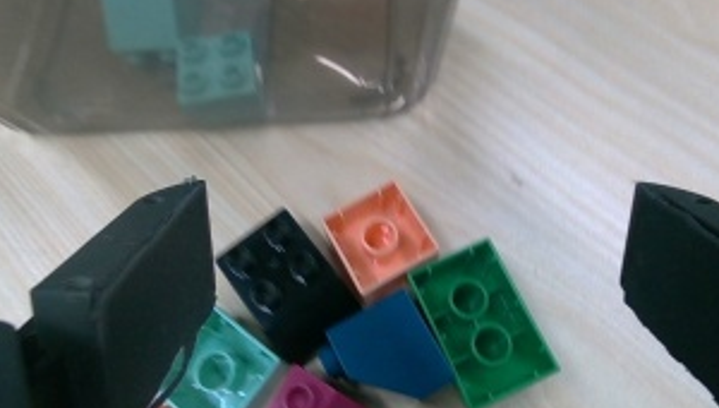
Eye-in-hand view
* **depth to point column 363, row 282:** 185 mm.
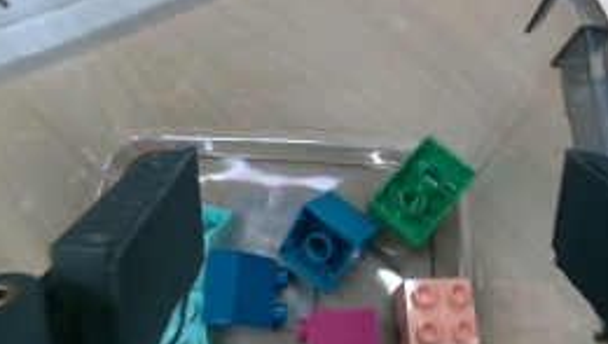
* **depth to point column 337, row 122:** 282 mm.
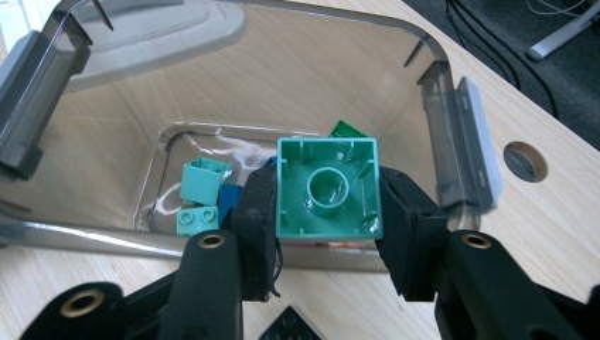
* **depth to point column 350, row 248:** 135 mm.
